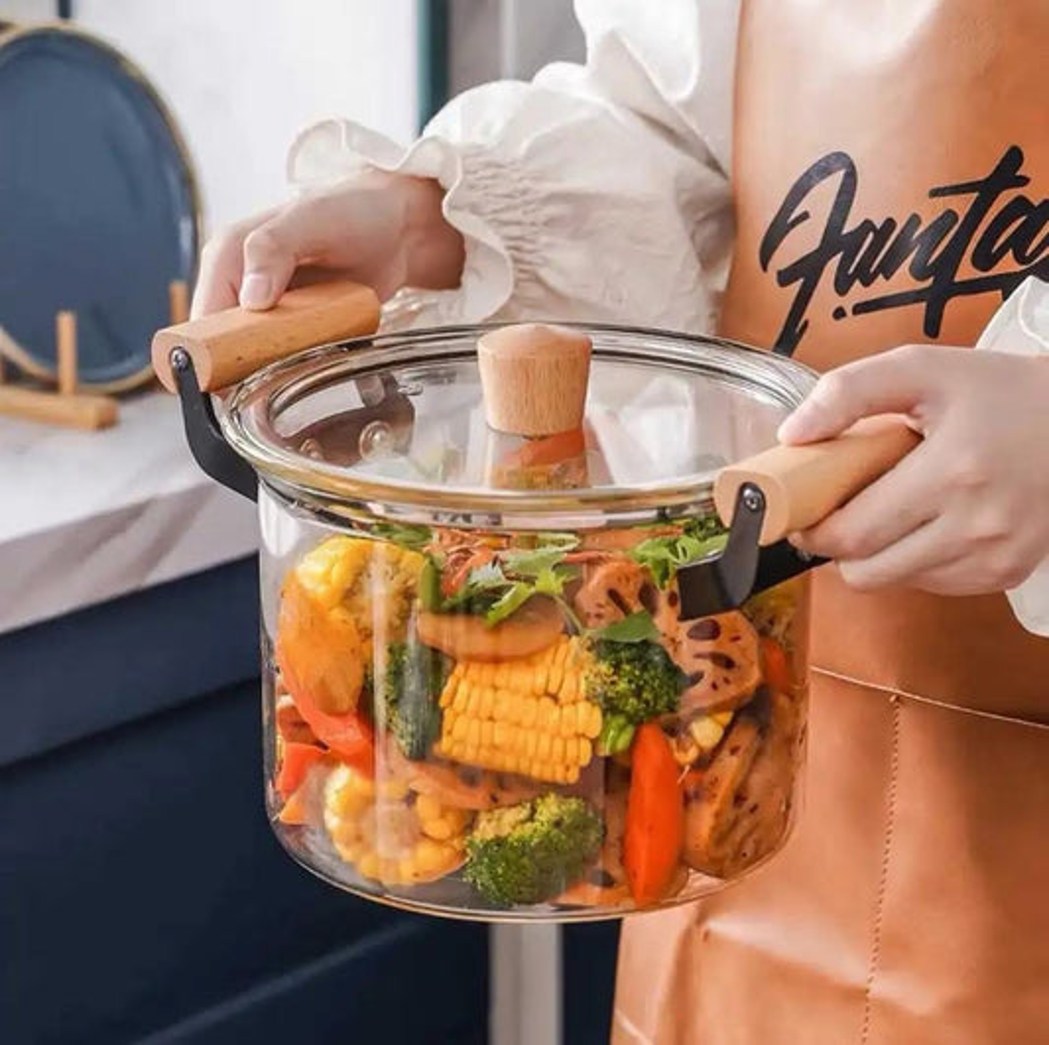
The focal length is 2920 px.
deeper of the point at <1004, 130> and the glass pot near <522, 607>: The point at <1004, 130>
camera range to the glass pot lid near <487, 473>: 93 centimetres
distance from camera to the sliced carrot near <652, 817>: 90 centimetres
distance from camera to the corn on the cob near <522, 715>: 89 centimetres
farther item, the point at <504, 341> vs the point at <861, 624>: The point at <861, 624>
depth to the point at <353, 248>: 110 centimetres
